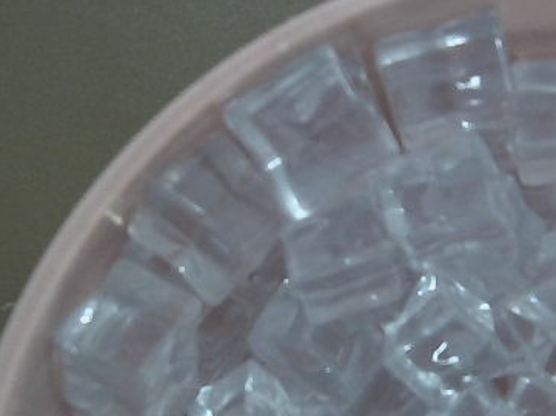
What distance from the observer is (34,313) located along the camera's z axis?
0.170 metres

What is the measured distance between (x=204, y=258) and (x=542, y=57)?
0.100 metres

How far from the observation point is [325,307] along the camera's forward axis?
168 millimetres

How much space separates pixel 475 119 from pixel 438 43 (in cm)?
2.1

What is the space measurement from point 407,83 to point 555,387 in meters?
0.083

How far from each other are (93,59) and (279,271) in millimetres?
82

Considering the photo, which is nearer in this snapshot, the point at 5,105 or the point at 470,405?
the point at 470,405

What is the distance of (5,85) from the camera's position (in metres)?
0.195

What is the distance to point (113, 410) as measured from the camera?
0.536 feet

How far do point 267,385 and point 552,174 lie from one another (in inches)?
3.50

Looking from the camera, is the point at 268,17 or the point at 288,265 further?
the point at 268,17

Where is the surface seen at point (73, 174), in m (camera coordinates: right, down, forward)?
(-0.057, -0.009, 0.200)

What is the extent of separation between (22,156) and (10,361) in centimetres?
5.9

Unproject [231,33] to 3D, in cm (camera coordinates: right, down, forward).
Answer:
(-1.3, -5.1, 21.0)

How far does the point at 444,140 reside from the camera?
0.575 feet

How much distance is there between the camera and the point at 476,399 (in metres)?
0.169

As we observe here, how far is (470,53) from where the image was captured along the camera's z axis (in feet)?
0.584

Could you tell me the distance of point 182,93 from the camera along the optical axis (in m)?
0.206

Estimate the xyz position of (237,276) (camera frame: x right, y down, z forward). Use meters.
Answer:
(-0.010, 0.016, 0.170)

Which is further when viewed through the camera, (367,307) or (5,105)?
(5,105)

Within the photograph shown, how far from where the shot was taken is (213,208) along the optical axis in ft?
0.571
